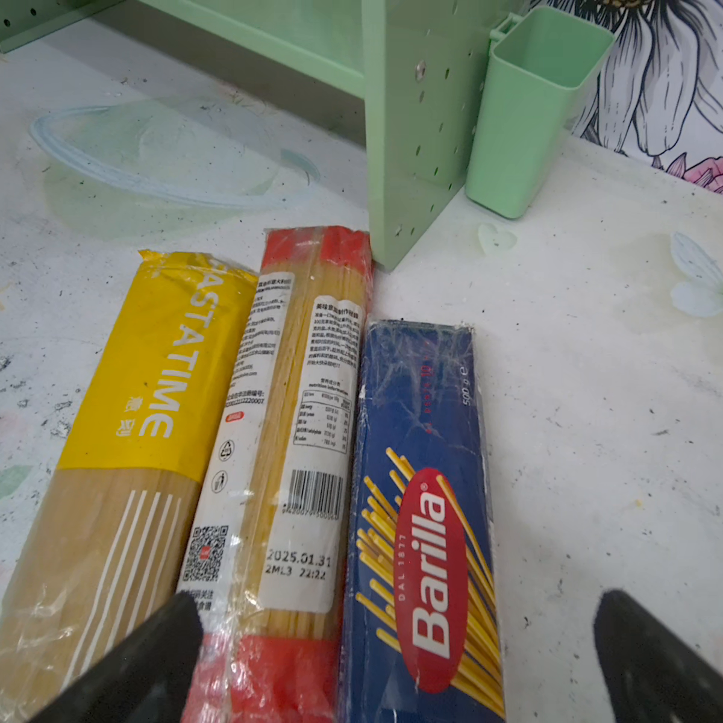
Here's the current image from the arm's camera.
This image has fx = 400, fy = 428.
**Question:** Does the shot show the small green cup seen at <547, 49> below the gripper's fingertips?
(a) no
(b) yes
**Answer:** a

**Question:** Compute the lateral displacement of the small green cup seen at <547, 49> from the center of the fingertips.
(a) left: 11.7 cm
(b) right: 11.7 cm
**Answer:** b

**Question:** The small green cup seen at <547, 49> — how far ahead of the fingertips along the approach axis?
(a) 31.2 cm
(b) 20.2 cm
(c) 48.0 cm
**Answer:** a

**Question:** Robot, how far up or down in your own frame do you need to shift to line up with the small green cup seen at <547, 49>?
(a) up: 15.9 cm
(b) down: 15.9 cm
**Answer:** a

